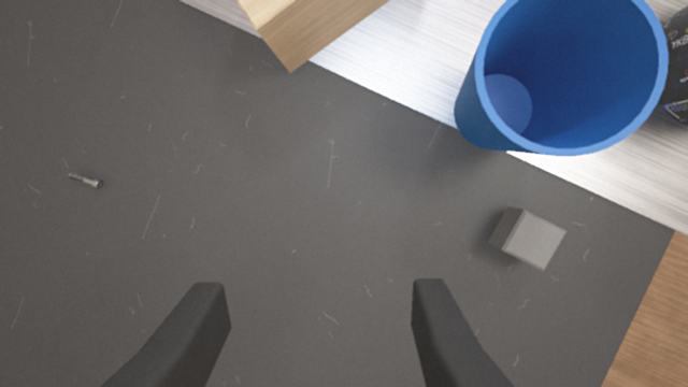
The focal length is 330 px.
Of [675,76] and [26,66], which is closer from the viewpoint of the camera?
[675,76]

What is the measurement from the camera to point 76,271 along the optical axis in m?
0.23

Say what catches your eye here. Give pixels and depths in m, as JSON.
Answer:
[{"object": "cup", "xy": [562, 76], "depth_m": 0.167}, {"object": "bolt", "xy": [87, 181], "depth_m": 0.225}, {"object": "cube", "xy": [527, 237], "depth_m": 0.180}]

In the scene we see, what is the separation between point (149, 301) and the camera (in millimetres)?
230

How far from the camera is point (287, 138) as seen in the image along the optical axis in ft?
0.71

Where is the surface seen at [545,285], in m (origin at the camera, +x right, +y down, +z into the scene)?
(0.124, 0.056, 0.204)

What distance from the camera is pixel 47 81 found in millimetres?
231

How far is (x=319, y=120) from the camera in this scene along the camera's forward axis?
0.21m

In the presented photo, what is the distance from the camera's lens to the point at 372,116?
0.21 m

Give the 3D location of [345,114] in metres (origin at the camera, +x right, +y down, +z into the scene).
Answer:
(0.001, -0.050, 0.212)

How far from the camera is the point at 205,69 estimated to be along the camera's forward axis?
0.721 ft

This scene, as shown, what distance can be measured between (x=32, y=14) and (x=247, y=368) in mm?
284

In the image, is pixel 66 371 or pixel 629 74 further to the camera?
pixel 66 371

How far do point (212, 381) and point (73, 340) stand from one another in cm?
10.5

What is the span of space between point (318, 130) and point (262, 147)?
0.04 m

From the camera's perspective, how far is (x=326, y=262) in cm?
21.7

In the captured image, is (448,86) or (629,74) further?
(448,86)

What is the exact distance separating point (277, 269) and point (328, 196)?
0.06 m
